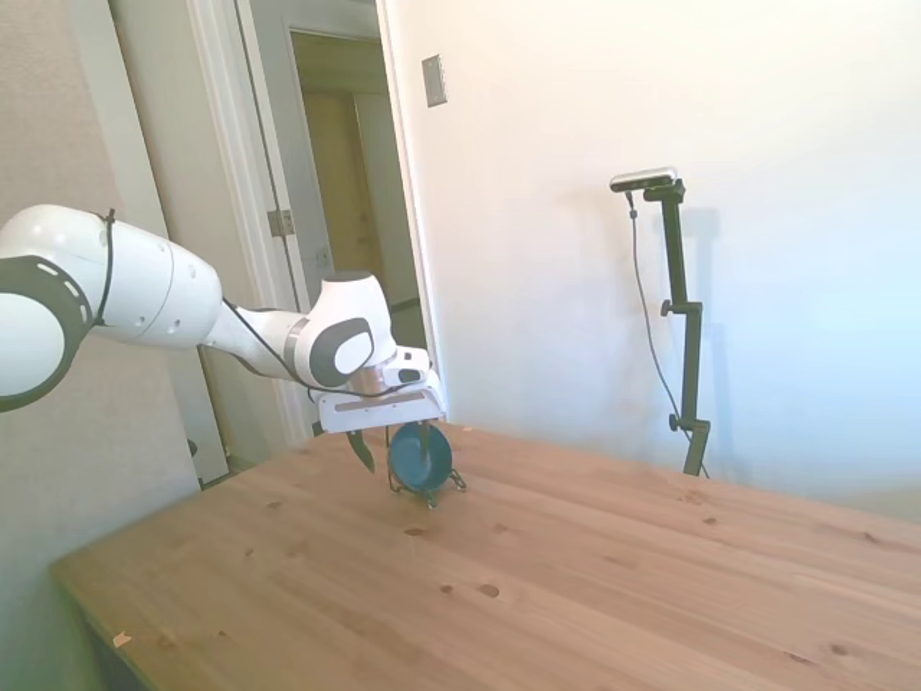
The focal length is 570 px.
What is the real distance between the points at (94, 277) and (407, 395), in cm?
48.0
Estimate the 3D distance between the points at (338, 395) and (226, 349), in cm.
19.0
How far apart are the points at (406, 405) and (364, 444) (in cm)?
10.6
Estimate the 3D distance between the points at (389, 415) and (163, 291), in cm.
43.2
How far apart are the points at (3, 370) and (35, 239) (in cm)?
13.1
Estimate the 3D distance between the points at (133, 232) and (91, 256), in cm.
5.2
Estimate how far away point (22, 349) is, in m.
0.375
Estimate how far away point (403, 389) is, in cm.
85.3
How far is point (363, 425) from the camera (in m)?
0.893
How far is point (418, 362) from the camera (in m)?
0.852
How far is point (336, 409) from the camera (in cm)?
88.0
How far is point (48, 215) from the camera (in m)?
0.458
